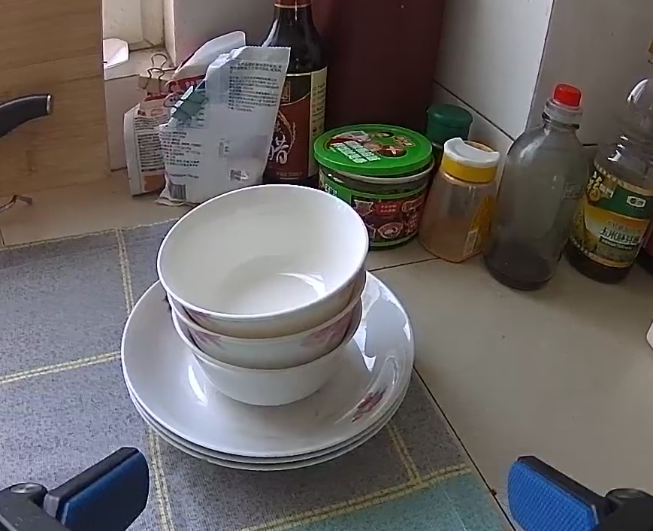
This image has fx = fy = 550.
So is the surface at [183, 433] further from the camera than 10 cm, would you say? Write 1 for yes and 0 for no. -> 1
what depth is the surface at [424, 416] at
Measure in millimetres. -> 350 mm.
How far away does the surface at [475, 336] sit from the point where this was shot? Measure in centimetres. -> Approximately 41.6 cm.
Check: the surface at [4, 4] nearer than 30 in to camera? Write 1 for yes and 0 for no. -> 1
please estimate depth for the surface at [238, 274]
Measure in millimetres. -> It's 332 mm away.
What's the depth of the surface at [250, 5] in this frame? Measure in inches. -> About 21.4 in from the camera.
